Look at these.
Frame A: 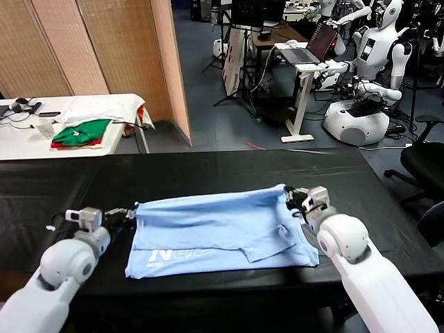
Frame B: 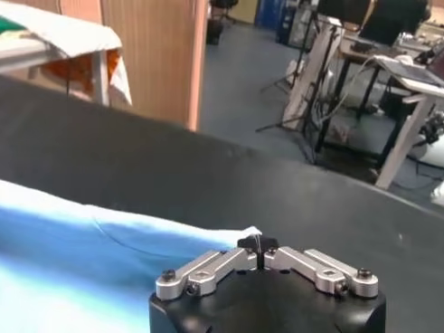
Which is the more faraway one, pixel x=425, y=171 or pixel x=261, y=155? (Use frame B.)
pixel x=425, y=171
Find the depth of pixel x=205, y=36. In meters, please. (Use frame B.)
1.4 m
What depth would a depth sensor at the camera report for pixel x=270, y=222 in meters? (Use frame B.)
0.4 m
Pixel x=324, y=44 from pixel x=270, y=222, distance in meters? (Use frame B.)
2.1 m
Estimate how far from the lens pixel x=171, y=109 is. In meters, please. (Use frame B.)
2.0 m
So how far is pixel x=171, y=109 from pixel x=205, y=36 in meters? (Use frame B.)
0.7 m
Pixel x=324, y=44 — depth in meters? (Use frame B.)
2.1 m
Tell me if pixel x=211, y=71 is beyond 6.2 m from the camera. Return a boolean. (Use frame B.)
false
